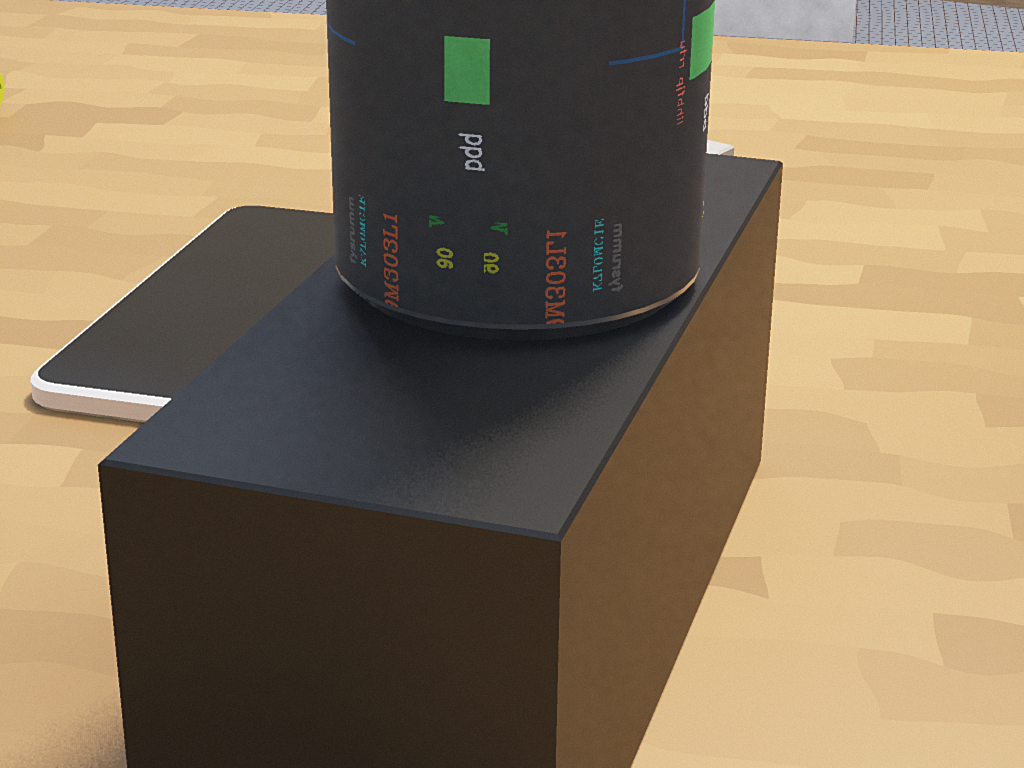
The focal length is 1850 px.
Seen from the camera, the spot at column 46, row 593 lies further off than the box located at column 438, row 524 by about 13.4 cm.
Of the spot at column 235, row 465 and the spot at column 1002, row 36, the more remote from the camera is the spot at column 1002, row 36.
The distance between the lens and the spot at column 694, row 601 is 41.1 cm.
The distance of the box located at column 438, row 524 from the spot at column 1002, row 36 is about 318.0 cm.
A string stretched from the spot at column 46, row 593 to the spot at column 694, row 601 would measure 14.7 cm.
Measured from the camera, the spot at column 251, row 689 is 31.3 cm away.
